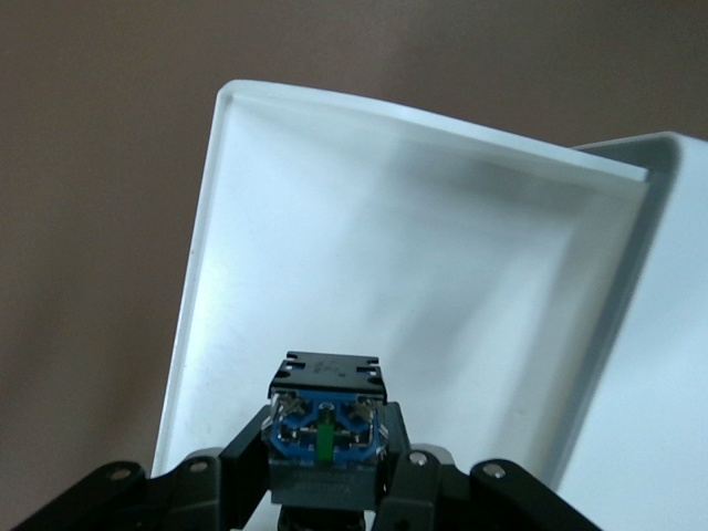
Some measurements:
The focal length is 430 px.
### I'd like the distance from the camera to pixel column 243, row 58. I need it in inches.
15.8 inches.

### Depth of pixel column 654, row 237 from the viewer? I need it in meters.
Close to 0.172 meters.

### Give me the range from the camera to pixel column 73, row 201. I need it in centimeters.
Its depth is about 43.4 centimeters.

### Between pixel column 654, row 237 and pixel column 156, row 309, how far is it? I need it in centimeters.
~44.5 centimeters

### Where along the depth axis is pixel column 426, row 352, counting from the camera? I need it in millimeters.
Estimated at 244 millimeters.

